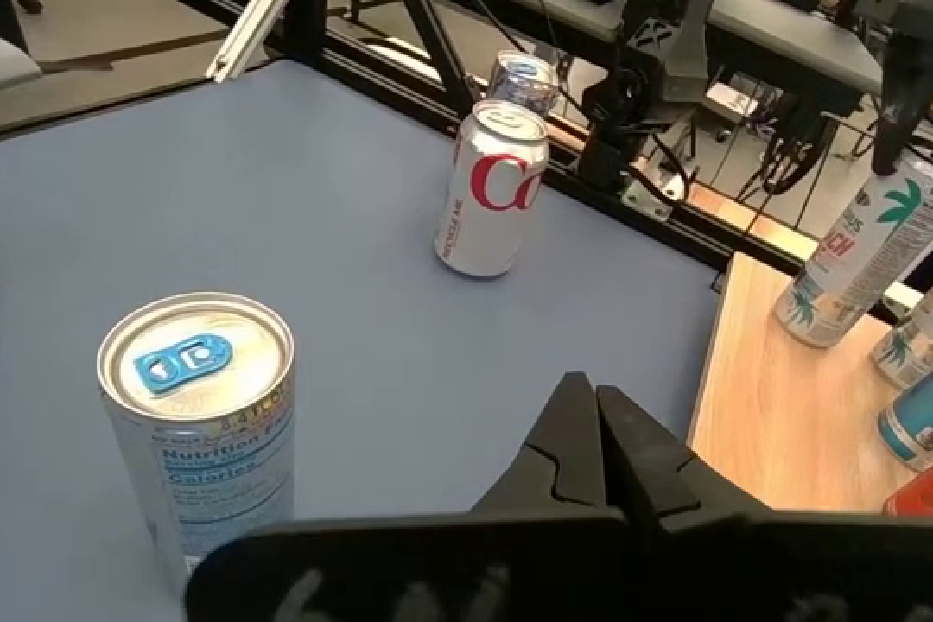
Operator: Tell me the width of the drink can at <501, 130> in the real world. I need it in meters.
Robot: 0.058 m
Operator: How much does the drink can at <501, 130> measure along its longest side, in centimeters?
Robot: 12.8 cm
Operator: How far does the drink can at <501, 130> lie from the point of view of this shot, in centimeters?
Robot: 37.1 cm
